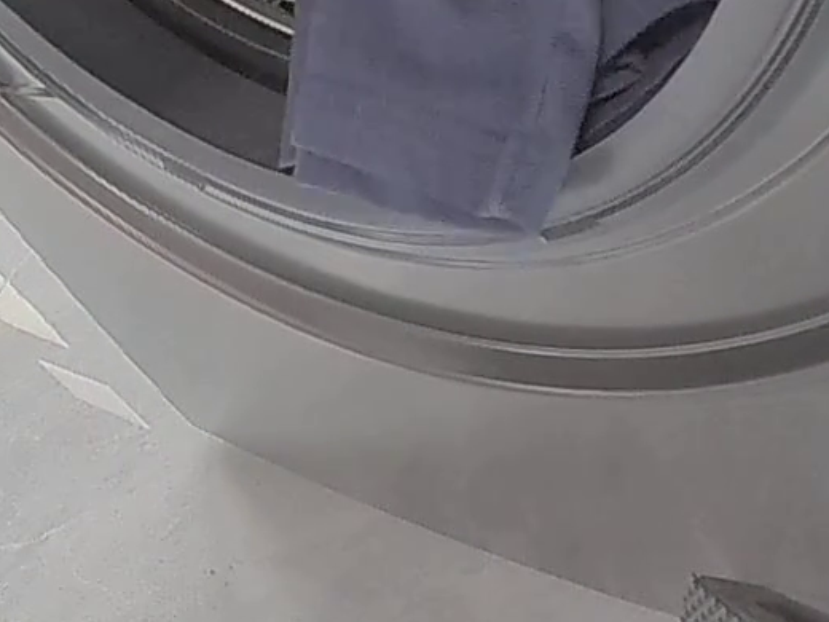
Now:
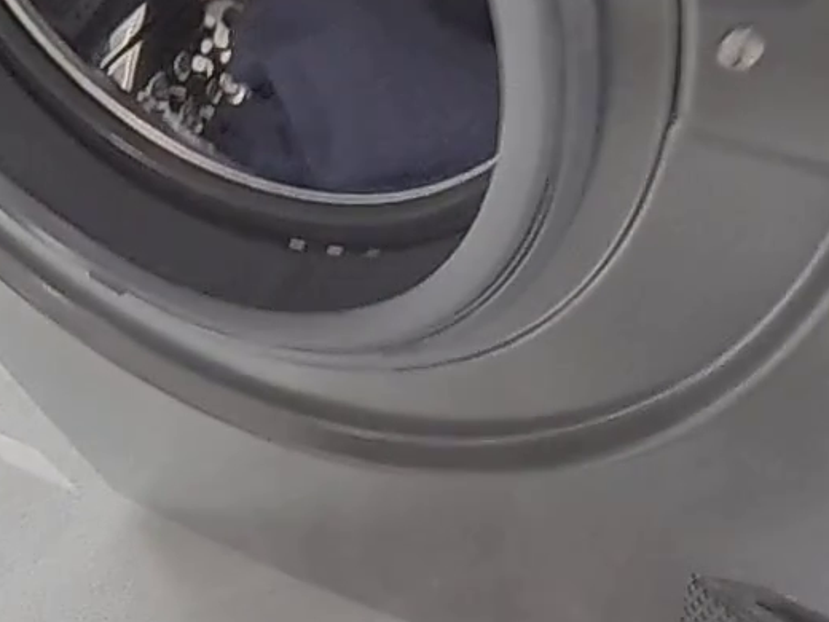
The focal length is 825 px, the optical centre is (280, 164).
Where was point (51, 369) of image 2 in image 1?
[120, 288]
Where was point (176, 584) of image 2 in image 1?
[259, 525]
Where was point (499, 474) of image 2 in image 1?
[677, 390]
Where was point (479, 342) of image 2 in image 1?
[681, 213]
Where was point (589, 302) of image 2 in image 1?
out of view
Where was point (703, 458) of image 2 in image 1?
out of view
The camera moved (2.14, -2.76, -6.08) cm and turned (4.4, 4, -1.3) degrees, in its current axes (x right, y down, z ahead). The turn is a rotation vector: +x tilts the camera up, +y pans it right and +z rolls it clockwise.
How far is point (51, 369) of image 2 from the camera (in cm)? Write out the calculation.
In image 1: (120, 288)
Lens distortion: too large to triangulate
Depth ≈ 50.6 cm
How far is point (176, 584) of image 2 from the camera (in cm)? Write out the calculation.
In image 1: (259, 525)
Lens distortion: too large to triangulate
Depth ≈ 60.0 cm
